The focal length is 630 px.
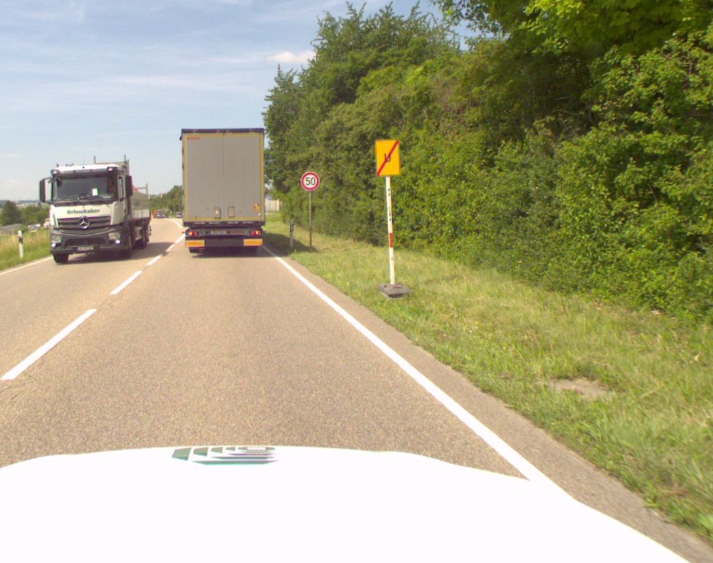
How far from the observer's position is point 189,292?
442 inches

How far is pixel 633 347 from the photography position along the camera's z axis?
275 inches

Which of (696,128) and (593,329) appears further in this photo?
(696,128)

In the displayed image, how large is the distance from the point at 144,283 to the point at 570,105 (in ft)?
31.2

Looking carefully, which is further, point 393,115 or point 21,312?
point 393,115

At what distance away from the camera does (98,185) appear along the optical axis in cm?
2072

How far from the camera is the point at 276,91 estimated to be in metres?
49.3

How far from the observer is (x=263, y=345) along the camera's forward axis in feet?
23.4

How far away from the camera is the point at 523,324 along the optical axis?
331 inches

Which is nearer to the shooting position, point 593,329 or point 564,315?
point 593,329

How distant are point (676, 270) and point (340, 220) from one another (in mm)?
19671

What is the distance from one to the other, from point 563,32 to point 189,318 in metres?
6.89

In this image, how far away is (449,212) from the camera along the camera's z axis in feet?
49.7

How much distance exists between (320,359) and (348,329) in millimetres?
1626

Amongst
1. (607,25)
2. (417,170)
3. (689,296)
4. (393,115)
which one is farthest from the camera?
(393,115)

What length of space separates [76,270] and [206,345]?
1102 centimetres

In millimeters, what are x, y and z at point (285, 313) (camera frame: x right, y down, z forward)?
(-1076, 442, 9143)

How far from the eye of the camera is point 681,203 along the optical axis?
30.7 ft

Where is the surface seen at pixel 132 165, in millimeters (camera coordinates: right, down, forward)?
(-8029, -4030, 21247)

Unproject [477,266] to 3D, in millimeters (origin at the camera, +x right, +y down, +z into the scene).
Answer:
(2172, -329, 13112)

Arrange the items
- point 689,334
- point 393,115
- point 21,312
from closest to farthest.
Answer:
point 689,334 → point 21,312 → point 393,115

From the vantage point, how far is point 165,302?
10.0m

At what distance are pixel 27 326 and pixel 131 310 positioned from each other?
167cm
